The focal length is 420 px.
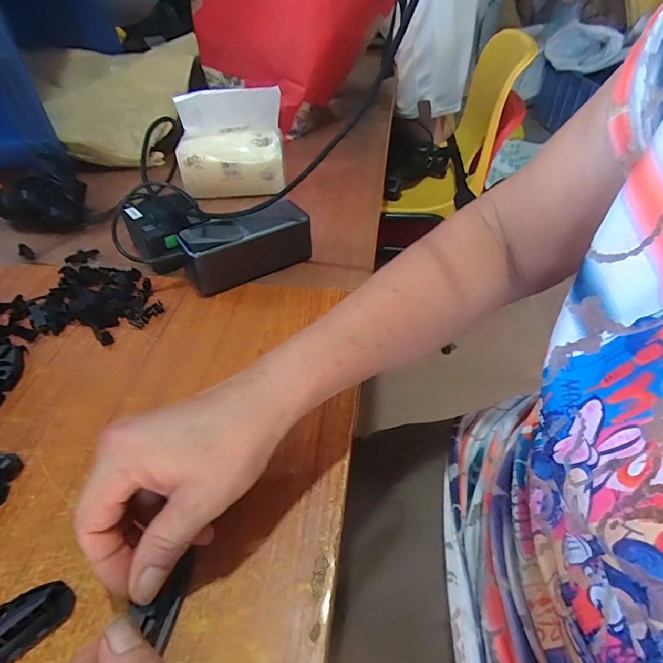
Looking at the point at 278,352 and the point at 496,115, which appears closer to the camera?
the point at 278,352

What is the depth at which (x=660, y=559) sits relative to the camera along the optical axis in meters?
0.159

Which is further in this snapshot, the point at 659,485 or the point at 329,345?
the point at 329,345

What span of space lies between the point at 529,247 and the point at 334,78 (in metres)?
0.599

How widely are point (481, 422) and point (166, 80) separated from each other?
0.744 meters

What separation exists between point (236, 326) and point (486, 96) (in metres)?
0.957

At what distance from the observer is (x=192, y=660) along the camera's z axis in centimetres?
22.0

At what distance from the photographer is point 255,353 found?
1.226 feet

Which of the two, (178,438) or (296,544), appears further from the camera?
(296,544)

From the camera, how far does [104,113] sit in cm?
62.7

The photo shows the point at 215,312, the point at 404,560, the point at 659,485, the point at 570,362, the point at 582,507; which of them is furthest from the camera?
the point at 215,312

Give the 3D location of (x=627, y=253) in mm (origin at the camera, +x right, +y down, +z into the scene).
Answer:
(142, -37, 202)

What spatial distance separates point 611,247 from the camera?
204 mm

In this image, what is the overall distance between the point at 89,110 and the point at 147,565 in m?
0.661

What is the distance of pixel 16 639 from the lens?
222 millimetres

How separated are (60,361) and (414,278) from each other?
1.025 feet

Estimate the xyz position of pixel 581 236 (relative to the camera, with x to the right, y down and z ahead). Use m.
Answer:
(0.153, -0.059, 0.260)

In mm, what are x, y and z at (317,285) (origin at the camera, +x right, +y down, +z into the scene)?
(-14, -48, 437)

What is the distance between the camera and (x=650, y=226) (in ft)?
0.637

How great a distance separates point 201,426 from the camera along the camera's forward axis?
212mm

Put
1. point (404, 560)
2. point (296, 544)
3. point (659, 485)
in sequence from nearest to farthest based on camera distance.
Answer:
point (659, 485), point (296, 544), point (404, 560)

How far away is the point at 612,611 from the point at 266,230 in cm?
37.6

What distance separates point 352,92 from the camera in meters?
0.861
